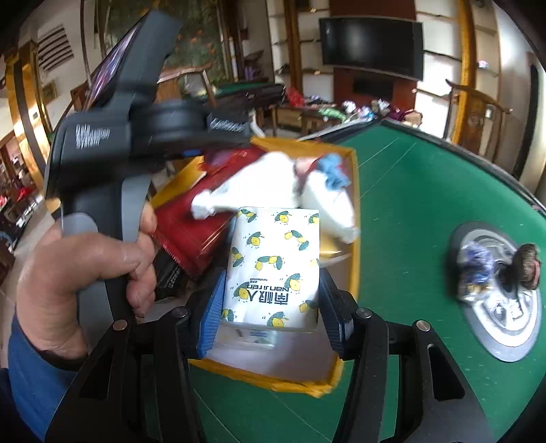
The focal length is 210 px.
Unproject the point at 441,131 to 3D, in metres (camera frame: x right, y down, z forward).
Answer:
(1.759, -0.960, 1.489)

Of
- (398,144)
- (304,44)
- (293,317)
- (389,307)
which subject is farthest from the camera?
(304,44)

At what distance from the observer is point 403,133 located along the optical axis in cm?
47.1

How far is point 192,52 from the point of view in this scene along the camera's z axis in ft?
7.143

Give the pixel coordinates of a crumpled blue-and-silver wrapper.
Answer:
[476,264]

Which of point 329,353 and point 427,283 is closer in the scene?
point 329,353

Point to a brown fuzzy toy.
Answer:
(527,266)

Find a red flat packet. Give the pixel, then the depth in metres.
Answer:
(191, 228), 0.162 metres

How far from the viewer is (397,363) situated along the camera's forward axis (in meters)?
0.119

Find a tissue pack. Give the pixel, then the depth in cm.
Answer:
(273, 266), 10.5 cm

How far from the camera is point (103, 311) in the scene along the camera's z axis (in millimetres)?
76

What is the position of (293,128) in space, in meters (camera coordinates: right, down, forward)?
(0.287, -1.205, 2.465)

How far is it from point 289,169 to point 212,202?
0.287 ft

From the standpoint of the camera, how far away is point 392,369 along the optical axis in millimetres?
117

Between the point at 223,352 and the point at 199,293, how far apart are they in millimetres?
88

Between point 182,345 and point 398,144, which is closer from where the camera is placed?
point 182,345

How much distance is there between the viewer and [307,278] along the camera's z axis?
0.331 ft

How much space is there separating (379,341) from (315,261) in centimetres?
5.4

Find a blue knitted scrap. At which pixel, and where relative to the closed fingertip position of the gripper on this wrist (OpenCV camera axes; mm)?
[333, 169], offset (57, -88, 58)

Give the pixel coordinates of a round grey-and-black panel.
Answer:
(502, 300)

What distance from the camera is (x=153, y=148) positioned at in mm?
72

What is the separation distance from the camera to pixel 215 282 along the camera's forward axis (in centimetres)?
9.8

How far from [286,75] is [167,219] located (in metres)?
3.175
